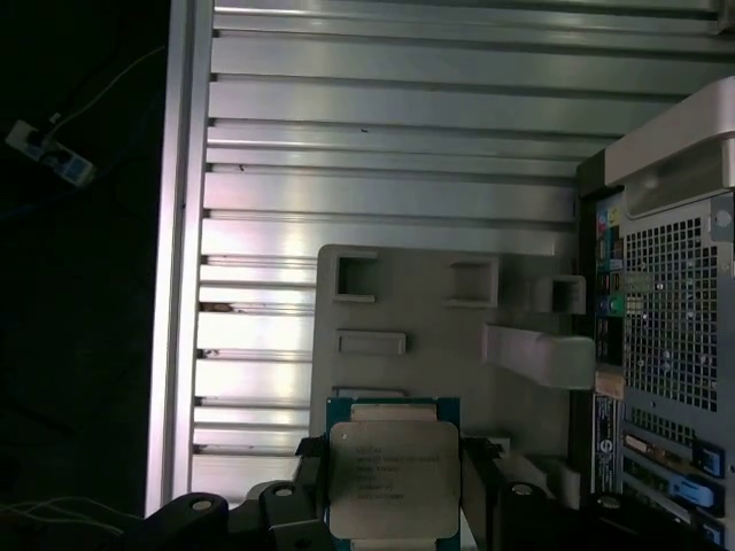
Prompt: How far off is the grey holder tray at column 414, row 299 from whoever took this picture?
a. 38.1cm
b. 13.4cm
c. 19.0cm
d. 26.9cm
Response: a

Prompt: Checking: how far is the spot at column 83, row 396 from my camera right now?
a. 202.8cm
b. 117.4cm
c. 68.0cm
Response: b

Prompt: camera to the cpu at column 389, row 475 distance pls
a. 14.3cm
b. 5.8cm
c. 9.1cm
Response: a

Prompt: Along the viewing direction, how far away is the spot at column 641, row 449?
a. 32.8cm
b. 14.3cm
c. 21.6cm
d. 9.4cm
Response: a

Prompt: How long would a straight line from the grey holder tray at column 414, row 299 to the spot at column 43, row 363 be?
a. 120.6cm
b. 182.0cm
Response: a

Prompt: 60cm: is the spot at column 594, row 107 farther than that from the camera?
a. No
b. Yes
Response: a

